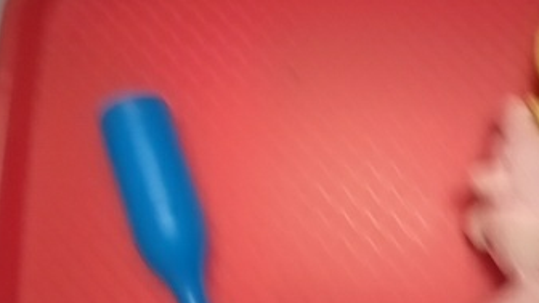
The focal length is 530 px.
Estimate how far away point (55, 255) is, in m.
0.266
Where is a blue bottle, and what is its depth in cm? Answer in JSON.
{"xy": [154, 178], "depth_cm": 24.3}
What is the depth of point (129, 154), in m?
0.244
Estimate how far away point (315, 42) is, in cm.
28.1
